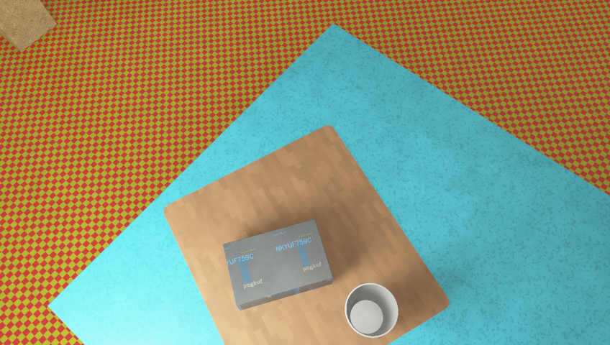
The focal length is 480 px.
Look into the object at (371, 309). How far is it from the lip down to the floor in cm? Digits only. 9
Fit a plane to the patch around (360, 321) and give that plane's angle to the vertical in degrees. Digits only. 90
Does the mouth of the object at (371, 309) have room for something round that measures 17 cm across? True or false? False.
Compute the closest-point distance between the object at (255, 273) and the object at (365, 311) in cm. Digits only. 5
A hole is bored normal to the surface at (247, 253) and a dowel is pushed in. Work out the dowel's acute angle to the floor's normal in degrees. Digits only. 0
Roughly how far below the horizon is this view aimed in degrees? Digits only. 66
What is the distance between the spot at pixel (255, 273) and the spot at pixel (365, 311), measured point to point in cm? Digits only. 24
